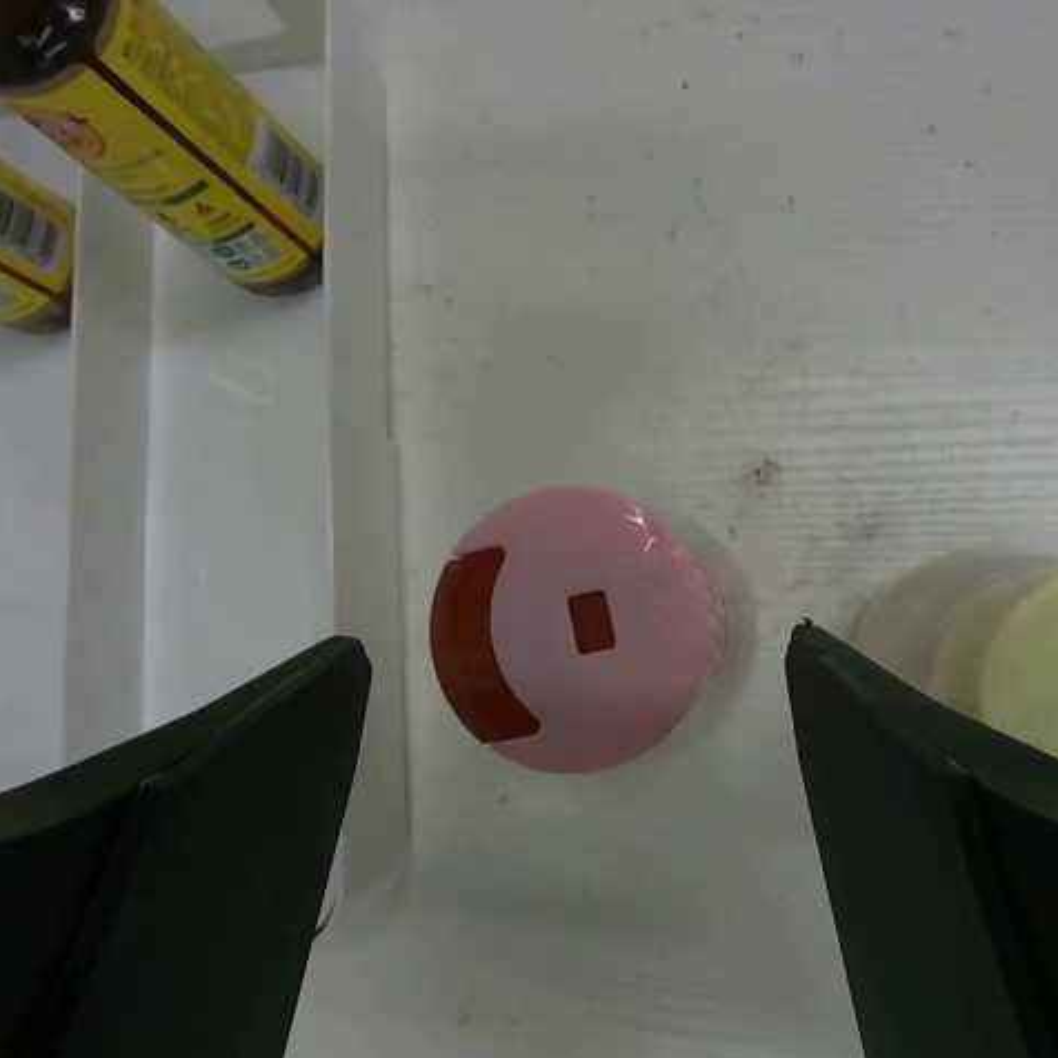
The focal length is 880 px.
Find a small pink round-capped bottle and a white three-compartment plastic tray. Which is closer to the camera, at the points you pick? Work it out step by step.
Small pink round-capped bottle: pixel (579, 630), depth: about 14.2 cm
White three-compartment plastic tray: pixel (363, 332), depth: about 24.9 cm
Comparison: 14.2 < 24.9
Closer to the camera: small pink round-capped bottle
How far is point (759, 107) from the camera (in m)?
0.256
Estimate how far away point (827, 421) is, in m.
0.243
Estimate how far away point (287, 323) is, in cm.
27.0
